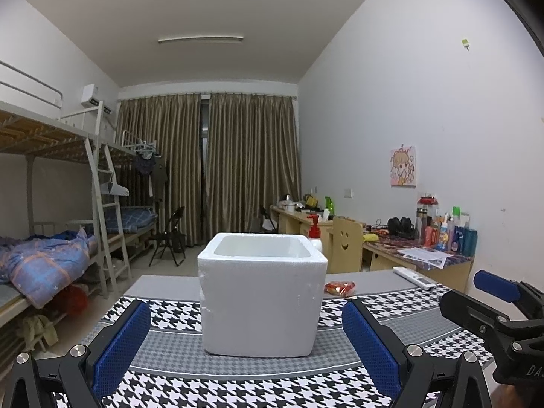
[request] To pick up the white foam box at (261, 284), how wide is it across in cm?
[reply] 16.6 cm
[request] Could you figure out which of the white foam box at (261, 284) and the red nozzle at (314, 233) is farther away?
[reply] the red nozzle
